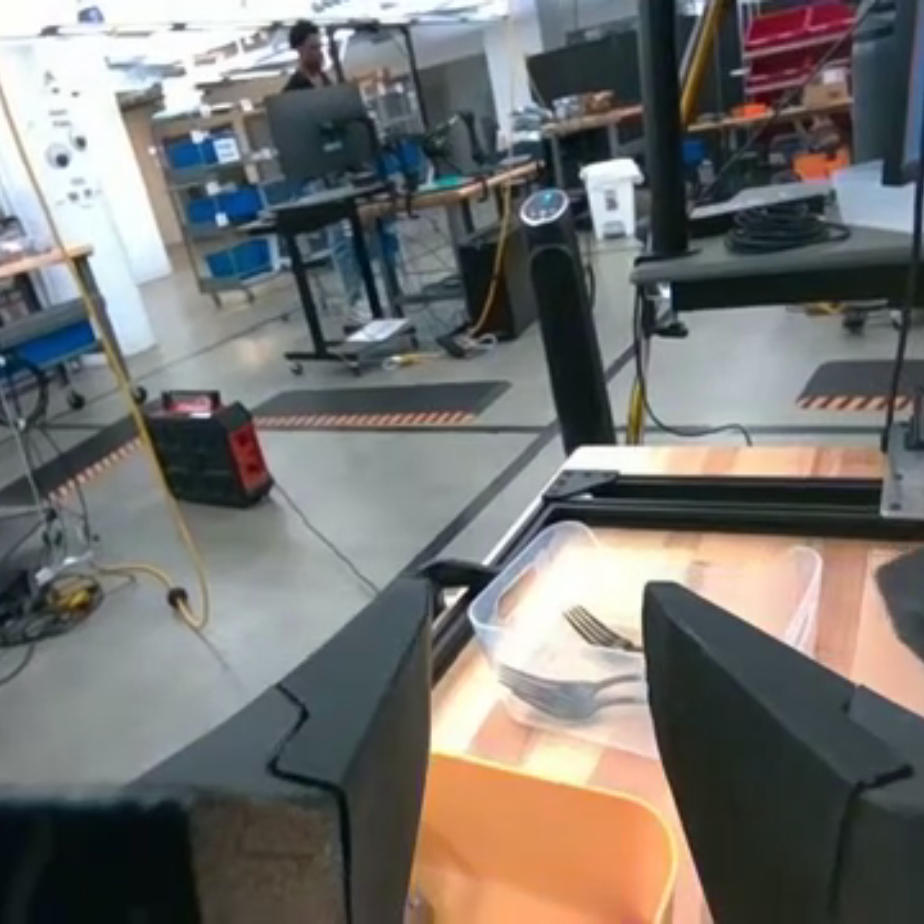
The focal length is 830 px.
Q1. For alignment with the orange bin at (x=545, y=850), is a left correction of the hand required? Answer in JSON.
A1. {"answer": false}

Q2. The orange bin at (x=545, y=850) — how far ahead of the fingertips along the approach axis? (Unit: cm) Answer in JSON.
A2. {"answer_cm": 21.8}

